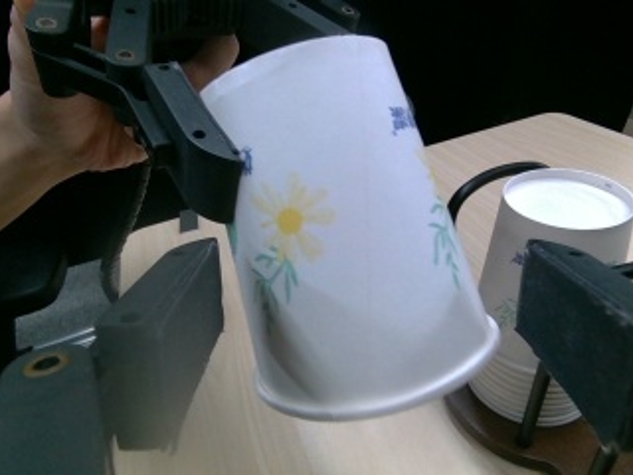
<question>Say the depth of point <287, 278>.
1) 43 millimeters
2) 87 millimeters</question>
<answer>2</answer>
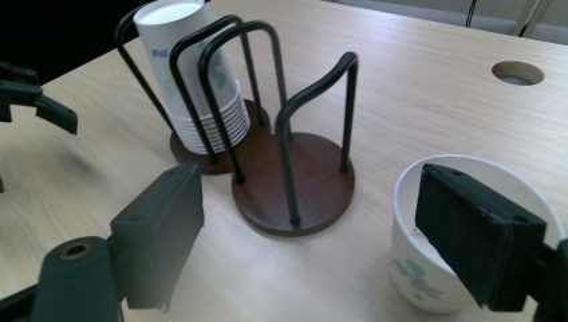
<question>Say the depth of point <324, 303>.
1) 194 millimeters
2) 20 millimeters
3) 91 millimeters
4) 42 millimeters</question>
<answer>1</answer>
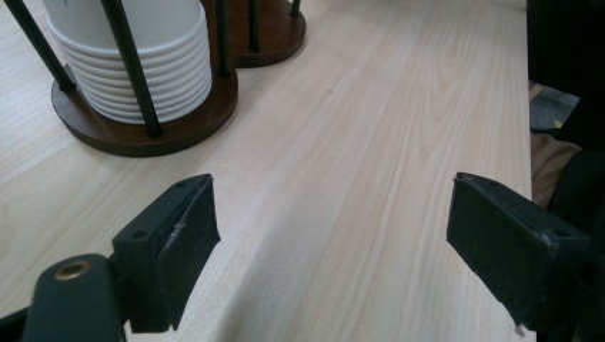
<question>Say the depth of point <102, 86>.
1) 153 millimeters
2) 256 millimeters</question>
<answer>1</answer>
